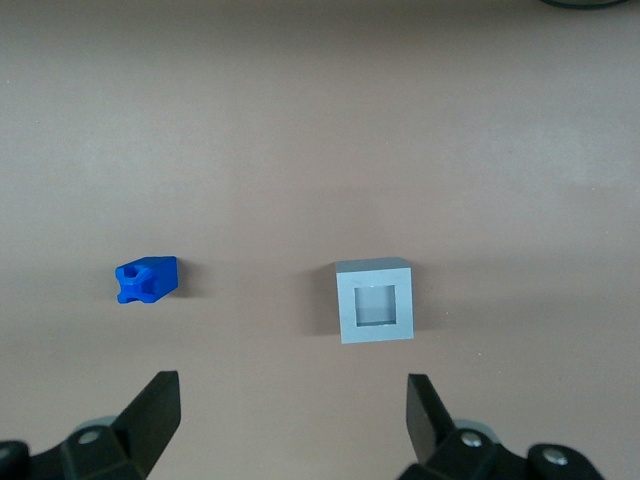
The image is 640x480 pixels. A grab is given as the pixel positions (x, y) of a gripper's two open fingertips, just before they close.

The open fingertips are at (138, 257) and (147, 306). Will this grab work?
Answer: Yes

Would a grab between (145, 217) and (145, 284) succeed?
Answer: No

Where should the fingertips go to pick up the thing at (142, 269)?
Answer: [[137, 310], [141, 254]]

